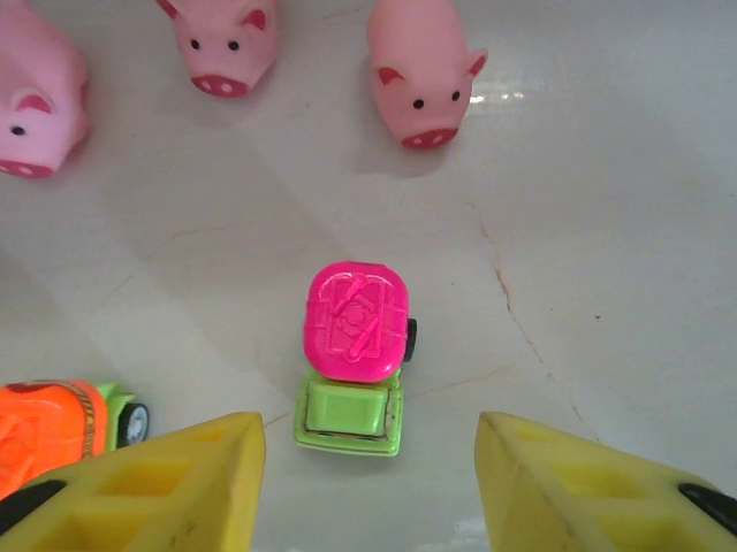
Along the viewing direction, how far away is the point at (337, 163)? No need to be exact. 148 millimeters.
What distance is the point at (259, 254) from the camera at? No need to be exact. 143 millimeters.
Distance of the point at (622, 444) from the lens? No need to be exact. 137 millimeters.
Give me the range from the camera to the point at (395, 87). No need to be exact. 129 millimeters.
depth from camera for the point at (340, 152)
No need to be exact. 148 millimeters.
What's the depth of the point at (494, 326) in this frame? No need to be exact. 141 millimeters.
Is the point at (302, 120) less than 70 millimeters from the camera? Nope.
